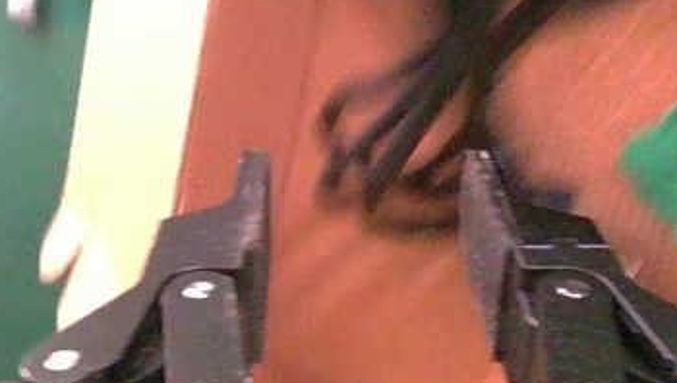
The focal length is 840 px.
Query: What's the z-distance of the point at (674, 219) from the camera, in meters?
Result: About 0.235 meters from the camera.
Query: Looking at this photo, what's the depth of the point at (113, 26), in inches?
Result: It's roughly 14.0 inches from the lens.
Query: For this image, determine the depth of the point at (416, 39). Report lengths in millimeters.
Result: 275 millimeters from the camera.
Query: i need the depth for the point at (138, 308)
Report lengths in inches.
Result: Approximately 4.5 inches.
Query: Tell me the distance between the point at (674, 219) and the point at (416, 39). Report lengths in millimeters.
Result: ~97 millimeters
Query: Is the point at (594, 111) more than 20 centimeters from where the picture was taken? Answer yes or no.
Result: Yes.
